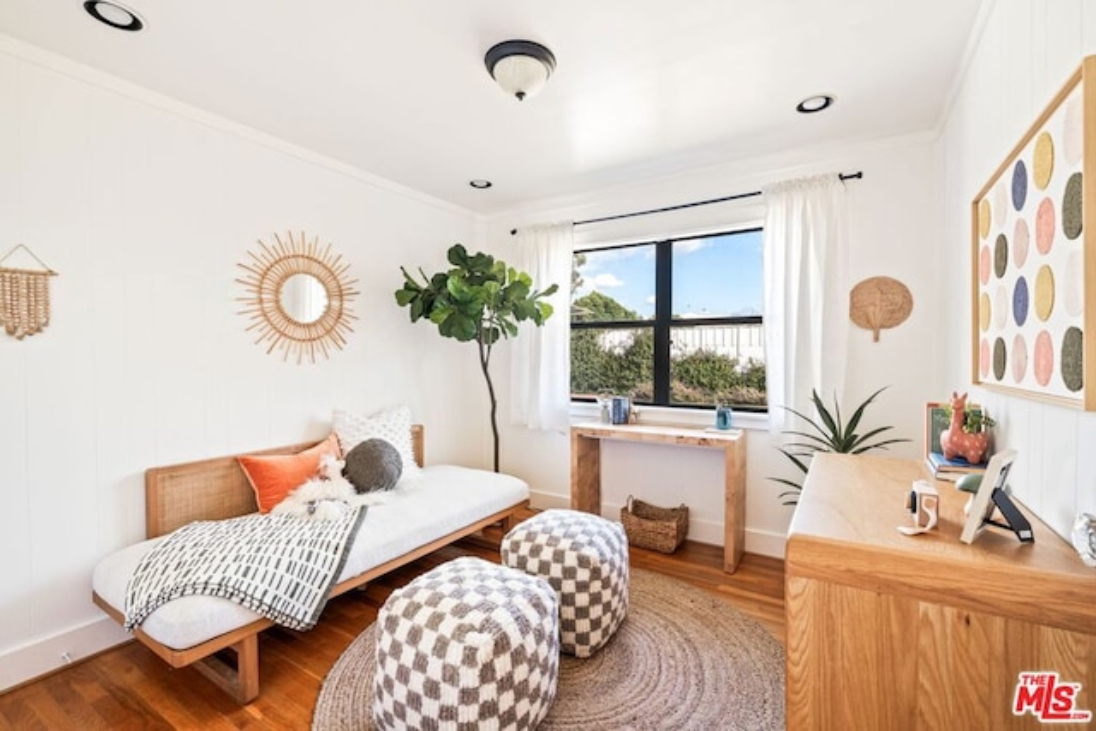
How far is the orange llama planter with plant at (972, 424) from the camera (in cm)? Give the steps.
Edges: (948, 401), (948, 479)
True span ≈ 25.3 cm
Span in the image = 479 - 401 = 78 px
Focal length ≈ 480 px
Distance = focal length · true span / span in the image = 480 · 25.3 / 78 = 155.7 cm
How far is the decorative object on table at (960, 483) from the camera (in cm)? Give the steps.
Edges: (938, 478), (982, 478)
True span ≈ 11.3 cm
Span in the image = 982 - 938 = 44 px
Distance = focal length · true span / span in the image = 480 · 11.3 / 44 = 123.3 cm
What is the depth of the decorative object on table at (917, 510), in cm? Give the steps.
Edges: (927, 480), (911, 536)
True span ≈ 13.1 cm
Span in the image = √((927 - 911)² + (536 - 480)²) = 58 px
Distance = focal length · true span / span in the image = 480 · 13.1 / 58 = 108.4 cm
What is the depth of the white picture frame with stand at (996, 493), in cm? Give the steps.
Edges: (1013, 450), (1013, 534)
True span ≈ 17.9 cm
Span in the image = 534 - 450 = 84 px
Distance = focal length · true span / span in the image = 480 · 17.9 / 84 = 102.3 cm
